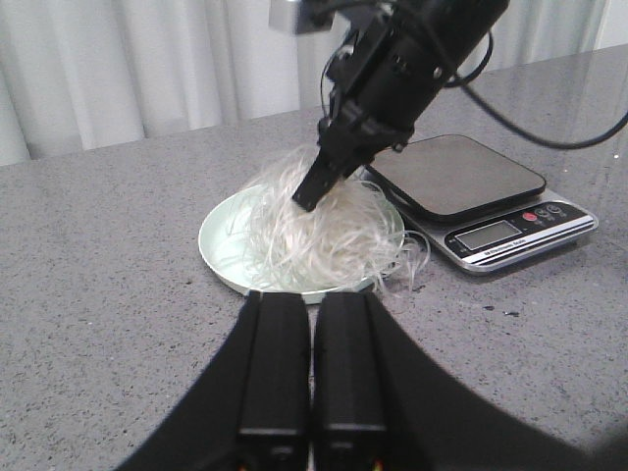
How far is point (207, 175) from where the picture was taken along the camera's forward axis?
582mm

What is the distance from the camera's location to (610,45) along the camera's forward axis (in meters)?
0.98

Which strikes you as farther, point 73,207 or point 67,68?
point 67,68

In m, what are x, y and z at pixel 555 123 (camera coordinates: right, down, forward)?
(0.325, -0.122, 0.653)

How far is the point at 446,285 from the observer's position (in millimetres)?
390

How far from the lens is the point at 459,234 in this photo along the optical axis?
0.41 meters

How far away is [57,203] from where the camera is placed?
0.54 metres

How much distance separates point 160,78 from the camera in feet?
2.26

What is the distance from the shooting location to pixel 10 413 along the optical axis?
1.007ft

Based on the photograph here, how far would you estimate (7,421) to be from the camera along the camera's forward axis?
0.991 ft

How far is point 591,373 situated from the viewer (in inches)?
12.26

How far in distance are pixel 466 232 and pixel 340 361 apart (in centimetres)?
34.8

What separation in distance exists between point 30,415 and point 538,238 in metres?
0.39

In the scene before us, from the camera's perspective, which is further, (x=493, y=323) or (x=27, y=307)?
(x=27, y=307)

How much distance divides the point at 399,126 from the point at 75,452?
28.2 cm

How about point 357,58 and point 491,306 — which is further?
point 491,306

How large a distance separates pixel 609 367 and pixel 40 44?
687 mm

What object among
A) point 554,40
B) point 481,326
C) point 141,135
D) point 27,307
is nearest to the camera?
point 481,326

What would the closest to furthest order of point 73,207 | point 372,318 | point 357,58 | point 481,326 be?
point 372,318 < point 357,58 < point 481,326 < point 73,207

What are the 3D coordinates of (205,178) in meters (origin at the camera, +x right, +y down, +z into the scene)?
(-0.131, -0.043, 0.577)

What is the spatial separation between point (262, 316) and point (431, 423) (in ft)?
0.14

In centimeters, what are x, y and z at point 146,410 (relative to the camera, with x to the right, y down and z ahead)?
(-10.5, 12.3, 30.4)

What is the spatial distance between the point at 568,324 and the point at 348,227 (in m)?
0.17
